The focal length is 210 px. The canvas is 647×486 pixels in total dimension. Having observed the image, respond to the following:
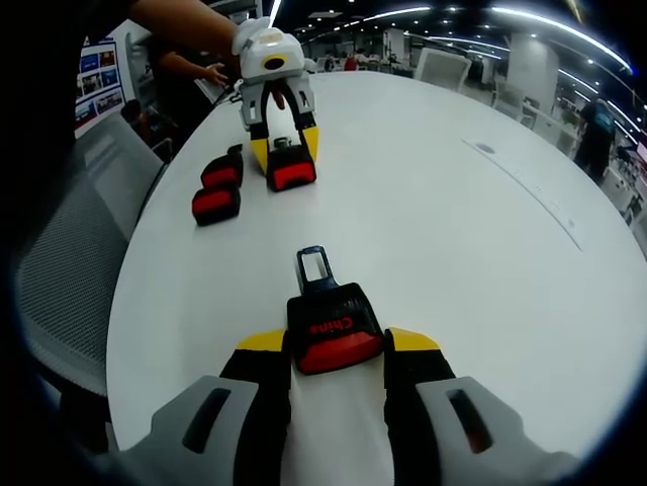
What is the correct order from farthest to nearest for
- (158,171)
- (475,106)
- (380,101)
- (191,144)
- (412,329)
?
1. (475,106)
2. (380,101)
3. (191,144)
4. (158,171)
5. (412,329)

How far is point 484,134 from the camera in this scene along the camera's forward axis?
373 mm

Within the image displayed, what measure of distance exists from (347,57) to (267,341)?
5741 millimetres

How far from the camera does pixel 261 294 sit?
0.150 m

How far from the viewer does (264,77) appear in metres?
0.198

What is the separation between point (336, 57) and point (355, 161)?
18.070 ft

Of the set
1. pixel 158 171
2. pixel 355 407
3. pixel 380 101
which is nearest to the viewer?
pixel 355 407

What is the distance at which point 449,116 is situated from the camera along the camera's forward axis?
43.7cm

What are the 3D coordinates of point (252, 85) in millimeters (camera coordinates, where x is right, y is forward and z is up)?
(-99, 211, 200)

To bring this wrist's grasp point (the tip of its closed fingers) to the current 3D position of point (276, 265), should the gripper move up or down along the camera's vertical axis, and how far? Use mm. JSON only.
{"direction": "up", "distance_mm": 41}

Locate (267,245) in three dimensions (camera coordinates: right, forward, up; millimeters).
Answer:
(-53, 181, -5)

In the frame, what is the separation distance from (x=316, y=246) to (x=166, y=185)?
32.5 cm

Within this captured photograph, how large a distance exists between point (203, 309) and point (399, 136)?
0.373m

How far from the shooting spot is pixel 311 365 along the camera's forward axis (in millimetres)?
100

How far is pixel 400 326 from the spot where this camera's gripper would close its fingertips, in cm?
4.3

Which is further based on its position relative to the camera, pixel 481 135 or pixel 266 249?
pixel 481 135

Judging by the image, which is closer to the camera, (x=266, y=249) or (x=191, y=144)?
(x=266, y=249)

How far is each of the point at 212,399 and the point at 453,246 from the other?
0.195 m

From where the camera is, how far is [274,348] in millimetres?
87

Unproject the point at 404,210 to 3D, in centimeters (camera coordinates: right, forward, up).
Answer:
(7.4, 19.9, 2.9)

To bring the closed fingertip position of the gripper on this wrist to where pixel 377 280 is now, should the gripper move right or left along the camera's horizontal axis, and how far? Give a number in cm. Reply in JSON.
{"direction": "right", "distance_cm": 3.1}

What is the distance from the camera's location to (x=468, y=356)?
10.4 centimetres

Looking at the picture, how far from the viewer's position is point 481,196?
0.210 metres

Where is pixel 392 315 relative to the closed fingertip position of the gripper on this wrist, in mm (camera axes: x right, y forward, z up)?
(39, 7, 11)

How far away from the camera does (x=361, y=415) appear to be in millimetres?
91

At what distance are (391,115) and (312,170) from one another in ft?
1.054

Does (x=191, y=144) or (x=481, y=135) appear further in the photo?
(x=191, y=144)
